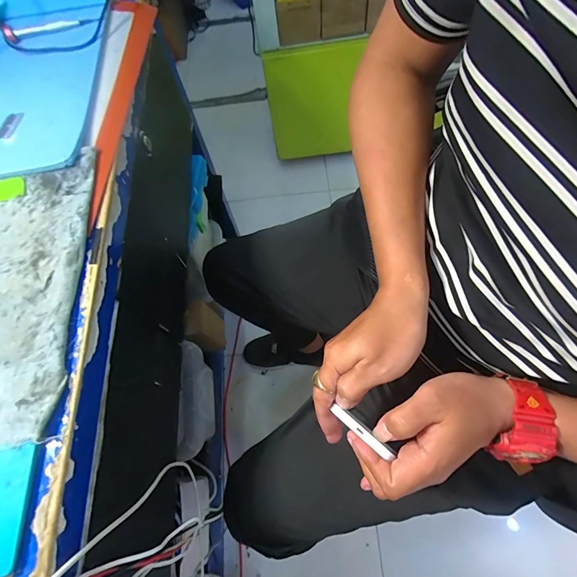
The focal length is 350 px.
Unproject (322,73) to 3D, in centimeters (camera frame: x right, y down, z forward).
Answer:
(11.9, -74.4, 119.5)

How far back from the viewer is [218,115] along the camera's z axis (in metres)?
1.440

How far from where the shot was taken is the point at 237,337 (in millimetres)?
1076

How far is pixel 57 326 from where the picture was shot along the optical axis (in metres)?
0.287

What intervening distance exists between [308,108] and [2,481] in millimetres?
1309

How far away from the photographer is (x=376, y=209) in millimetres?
326

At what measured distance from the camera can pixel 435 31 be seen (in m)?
0.286

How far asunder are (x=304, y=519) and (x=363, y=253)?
34.5cm

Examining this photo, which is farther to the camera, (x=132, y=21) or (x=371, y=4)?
(x=371, y=4)

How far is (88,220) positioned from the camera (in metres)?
0.335

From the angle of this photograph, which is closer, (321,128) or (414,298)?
(414,298)

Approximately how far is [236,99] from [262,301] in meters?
1.319

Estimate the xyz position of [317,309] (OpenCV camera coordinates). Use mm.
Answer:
(48, 35, 566)

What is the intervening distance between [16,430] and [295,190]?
1.259 m

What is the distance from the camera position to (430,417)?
26.2 centimetres

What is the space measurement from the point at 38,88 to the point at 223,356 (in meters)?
0.798

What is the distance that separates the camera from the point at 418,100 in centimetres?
33.4

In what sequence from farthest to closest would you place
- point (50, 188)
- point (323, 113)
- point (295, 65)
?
point (323, 113) > point (295, 65) > point (50, 188)

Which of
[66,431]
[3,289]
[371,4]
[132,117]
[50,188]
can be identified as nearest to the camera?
[66,431]

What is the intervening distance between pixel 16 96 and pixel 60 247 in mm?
234

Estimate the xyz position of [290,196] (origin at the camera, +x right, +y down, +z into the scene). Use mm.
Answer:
(10, -372, 1390)

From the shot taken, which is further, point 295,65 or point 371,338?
point 295,65

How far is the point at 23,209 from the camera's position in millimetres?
341
